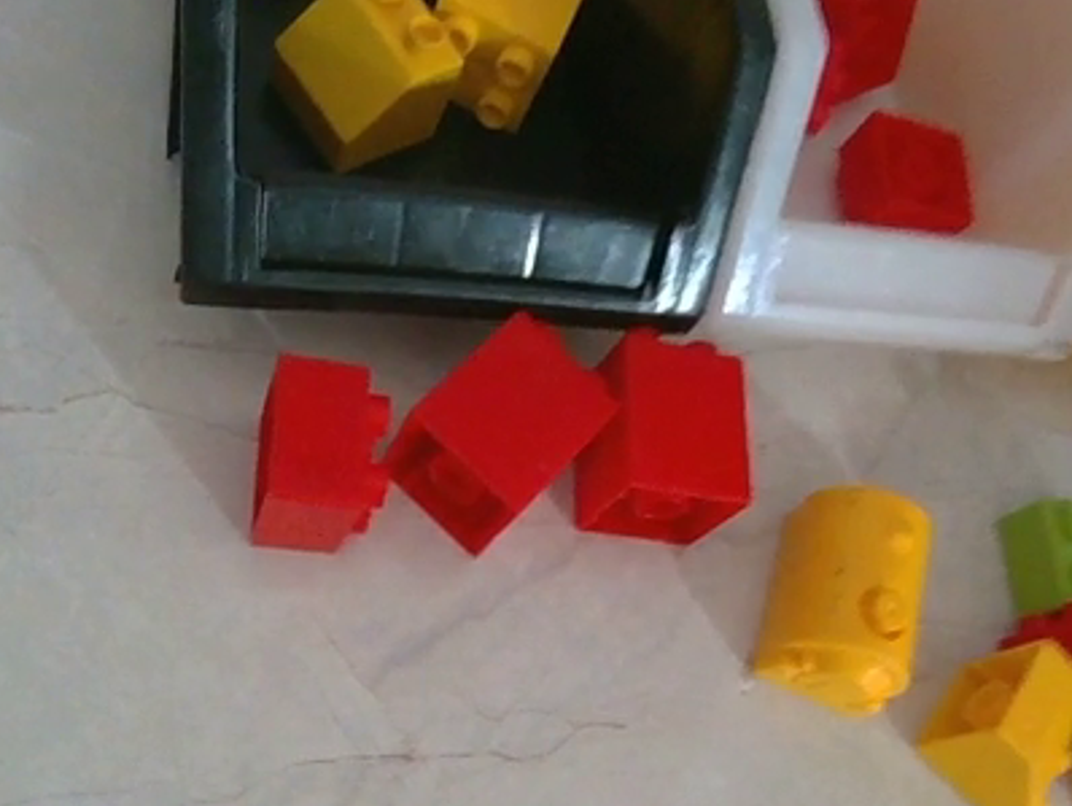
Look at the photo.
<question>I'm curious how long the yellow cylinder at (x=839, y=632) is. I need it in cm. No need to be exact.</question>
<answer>Roughly 5 cm</answer>
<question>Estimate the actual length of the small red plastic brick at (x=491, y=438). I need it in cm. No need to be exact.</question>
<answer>Roughly 5 cm</answer>
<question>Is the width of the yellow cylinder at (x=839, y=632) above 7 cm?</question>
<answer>No</answer>
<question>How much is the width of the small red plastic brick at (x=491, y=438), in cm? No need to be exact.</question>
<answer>Roughly 3 cm</answer>
